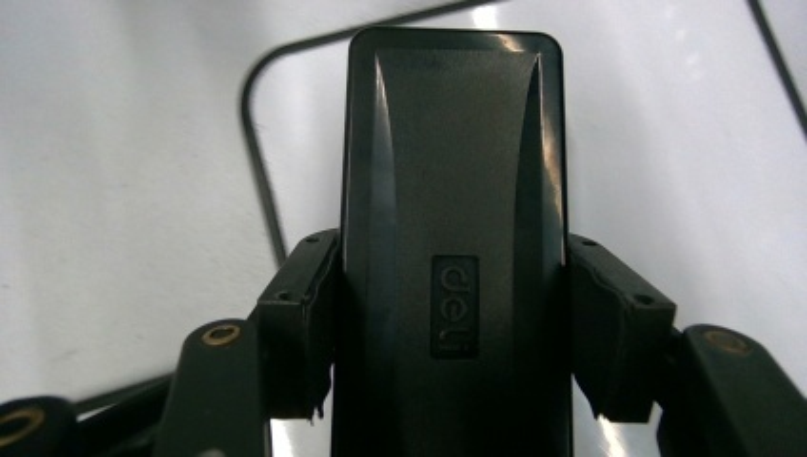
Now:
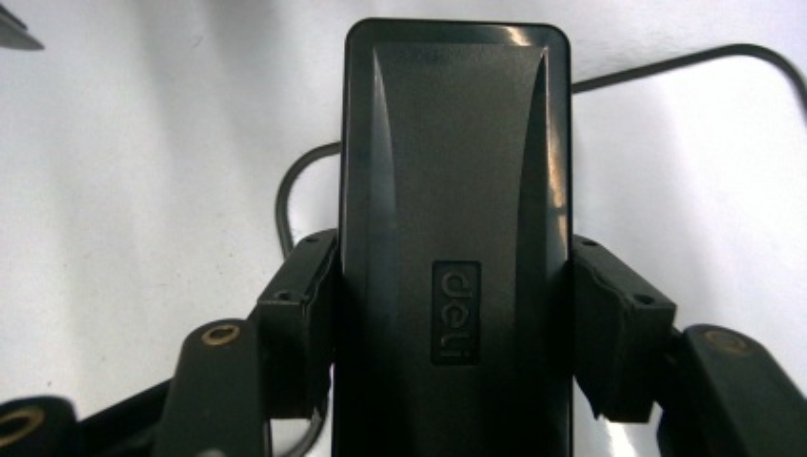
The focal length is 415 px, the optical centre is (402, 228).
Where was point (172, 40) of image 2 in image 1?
out of view
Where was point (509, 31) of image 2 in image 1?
moved
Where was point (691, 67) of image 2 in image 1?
out of view
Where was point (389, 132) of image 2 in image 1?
moved
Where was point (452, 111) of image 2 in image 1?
moved
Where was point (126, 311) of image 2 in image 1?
[87, 213]
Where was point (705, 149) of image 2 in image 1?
[658, 45]
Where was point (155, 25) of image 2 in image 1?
out of view
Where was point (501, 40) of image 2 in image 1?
moved
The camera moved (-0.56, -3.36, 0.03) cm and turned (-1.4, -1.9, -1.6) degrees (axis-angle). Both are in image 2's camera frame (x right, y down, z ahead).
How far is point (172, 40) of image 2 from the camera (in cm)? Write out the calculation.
In image 1: out of view, so can't triangulate
Depth ≈ 12.8 cm
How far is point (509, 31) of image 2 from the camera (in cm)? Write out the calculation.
In image 1: it moved, so can't triangulate
Depth ≈ 7.9 cm
